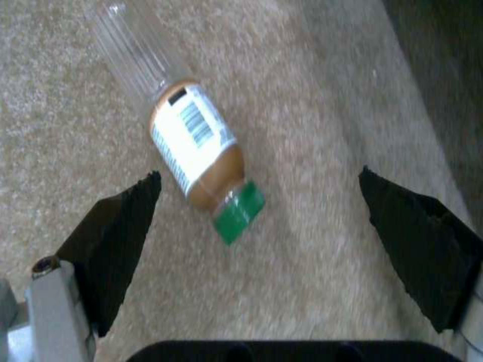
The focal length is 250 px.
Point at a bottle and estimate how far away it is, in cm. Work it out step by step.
Position in the image: (191, 136)
Endpoints: (149, 131), (208, 97)
Span in the image = sqrt((208 - 149)^2 + (131 - 97)^2) = 68 px
True span ≈ 4.7 cm
Depth = focal length * true span / span in the image = 250 * 4.7 / 68 = 17.3 cm
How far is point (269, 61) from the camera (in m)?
0.27
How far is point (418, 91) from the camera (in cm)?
30.0
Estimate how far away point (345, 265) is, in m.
0.22
